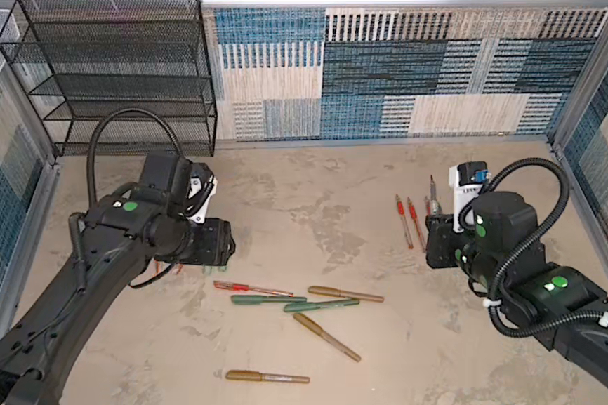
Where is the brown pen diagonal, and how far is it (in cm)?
(321, 332), 92.8 cm
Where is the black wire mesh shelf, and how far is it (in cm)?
(104, 75), 111.7 cm
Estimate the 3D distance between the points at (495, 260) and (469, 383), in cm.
34.2
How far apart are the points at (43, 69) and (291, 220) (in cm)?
59.1
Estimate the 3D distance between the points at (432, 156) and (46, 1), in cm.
83.7
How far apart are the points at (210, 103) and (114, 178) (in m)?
0.274
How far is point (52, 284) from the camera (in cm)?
51.2
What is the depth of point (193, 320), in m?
0.957
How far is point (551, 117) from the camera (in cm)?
122.5
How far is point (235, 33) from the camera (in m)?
1.049
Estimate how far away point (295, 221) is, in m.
1.087
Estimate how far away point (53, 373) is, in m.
0.458
